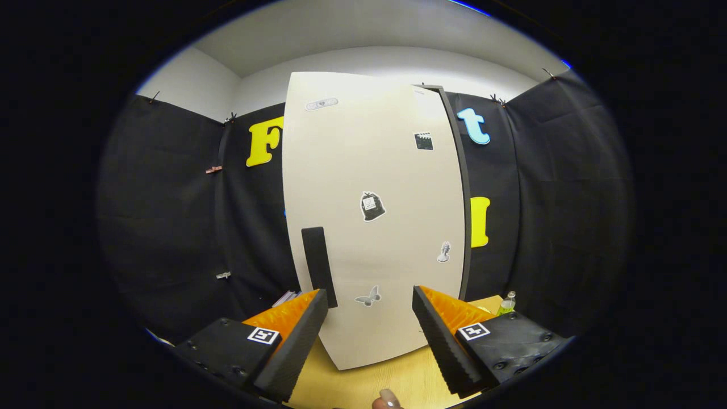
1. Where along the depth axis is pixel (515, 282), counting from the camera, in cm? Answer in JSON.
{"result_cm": 80.9}
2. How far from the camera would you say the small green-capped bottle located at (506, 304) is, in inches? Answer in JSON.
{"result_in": 16.9}
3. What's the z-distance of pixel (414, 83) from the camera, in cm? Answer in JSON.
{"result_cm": 86.5}
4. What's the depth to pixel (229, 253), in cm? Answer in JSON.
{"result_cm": 83.4}
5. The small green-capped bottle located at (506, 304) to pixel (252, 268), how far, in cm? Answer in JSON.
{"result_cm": 122.0}
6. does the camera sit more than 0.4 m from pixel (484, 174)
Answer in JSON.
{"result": true}
